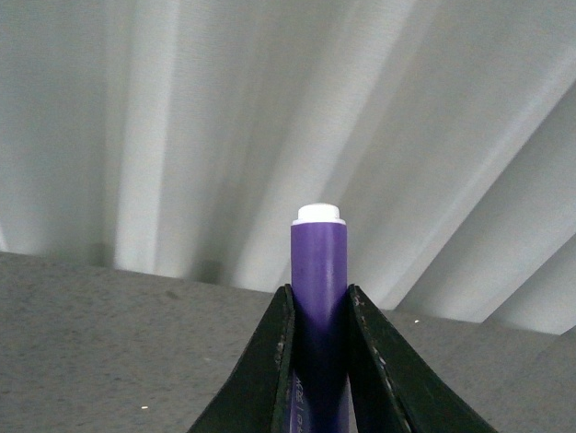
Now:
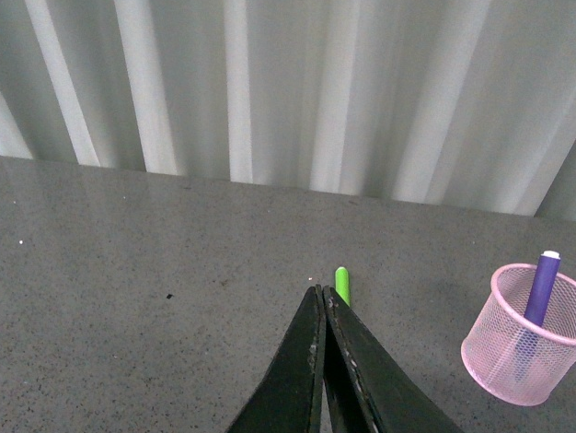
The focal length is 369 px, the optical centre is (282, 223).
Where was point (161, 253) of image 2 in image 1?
out of view
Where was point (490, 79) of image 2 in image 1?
[374, 156]
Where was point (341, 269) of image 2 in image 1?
out of view
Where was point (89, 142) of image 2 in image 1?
out of view
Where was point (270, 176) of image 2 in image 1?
[43, 235]
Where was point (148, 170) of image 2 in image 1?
out of view
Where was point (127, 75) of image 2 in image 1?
out of view
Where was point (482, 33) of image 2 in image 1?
[372, 99]
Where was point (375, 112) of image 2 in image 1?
[212, 173]
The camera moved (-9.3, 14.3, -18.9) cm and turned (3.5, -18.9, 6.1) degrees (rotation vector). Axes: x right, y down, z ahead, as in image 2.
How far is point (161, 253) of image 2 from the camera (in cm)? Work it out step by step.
In image 1: out of view, so can't triangulate
Depth: about 48.0 cm
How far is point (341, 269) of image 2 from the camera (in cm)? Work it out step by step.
In image 1: out of view, so can't triangulate
Depth: about 45.2 cm
